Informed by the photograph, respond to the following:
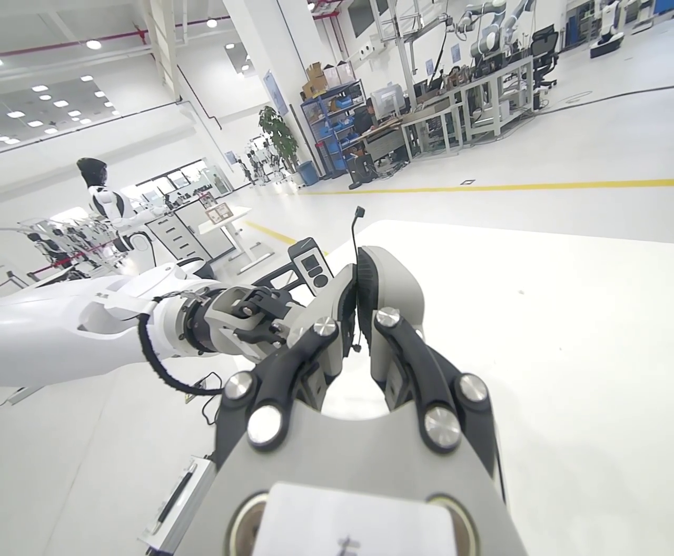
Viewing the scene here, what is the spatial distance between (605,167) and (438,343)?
8.192 ft

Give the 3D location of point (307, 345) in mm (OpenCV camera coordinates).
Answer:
(-17, 29, 79)

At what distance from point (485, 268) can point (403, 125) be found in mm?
3981

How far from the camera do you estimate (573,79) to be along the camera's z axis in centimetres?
404.0

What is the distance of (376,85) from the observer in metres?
4.843

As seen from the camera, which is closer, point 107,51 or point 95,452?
point 95,452

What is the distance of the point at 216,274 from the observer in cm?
296.0

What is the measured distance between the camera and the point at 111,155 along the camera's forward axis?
4979 mm

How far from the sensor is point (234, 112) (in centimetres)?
573.1

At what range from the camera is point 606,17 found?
3.846 metres

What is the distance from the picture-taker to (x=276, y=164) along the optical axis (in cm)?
567.1

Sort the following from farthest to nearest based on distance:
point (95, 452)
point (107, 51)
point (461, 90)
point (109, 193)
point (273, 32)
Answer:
point (107, 51)
point (273, 32)
point (461, 90)
point (109, 193)
point (95, 452)

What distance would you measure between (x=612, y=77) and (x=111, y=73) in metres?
9.020

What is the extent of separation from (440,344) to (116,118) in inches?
297.99

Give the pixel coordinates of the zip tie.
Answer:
[359,212]

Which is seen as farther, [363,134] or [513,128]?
[363,134]

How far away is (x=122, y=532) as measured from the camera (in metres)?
0.921

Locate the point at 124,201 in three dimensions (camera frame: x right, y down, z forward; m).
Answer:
(-2.090, -0.521, 2.111)
